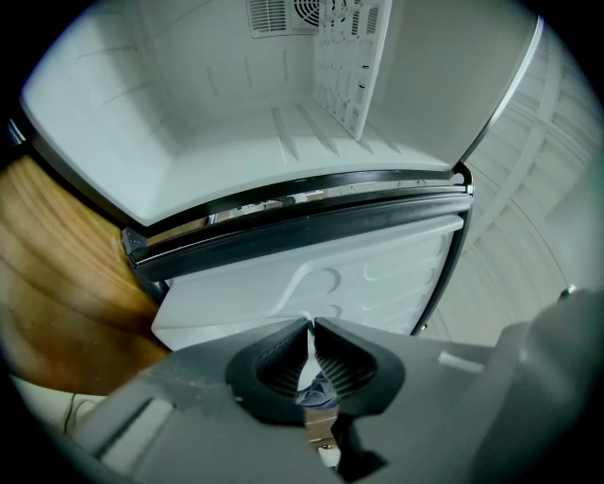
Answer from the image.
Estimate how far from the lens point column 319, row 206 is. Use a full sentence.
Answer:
From the lens, point column 319, row 206 is about 111 mm away.
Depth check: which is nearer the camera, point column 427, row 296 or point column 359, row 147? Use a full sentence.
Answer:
Of point column 427, row 296 and point column 359, row 147, the lower depth value goes to point column 359, row 147.
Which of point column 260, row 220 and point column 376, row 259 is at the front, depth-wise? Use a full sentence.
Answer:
Between point column 376, row 259 and point column 260, row 220, the nearer to the camera turns out to be point column 260, row 220.
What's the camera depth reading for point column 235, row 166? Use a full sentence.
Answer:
The distance from the camera to point column 235, row 166 is 120 mm.
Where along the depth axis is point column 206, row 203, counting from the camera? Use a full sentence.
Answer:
Point column 206, row 203 appears at a camera distance of 117 mm.
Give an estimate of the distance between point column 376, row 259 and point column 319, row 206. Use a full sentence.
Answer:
Measured point to point, point column 376, row 259 and point column 319, row 206 are 94 mm apart.
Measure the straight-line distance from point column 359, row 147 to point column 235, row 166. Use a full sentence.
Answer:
The direct distance between point column 359, row 147 and point column 235, row 166 works out to 130 mm.
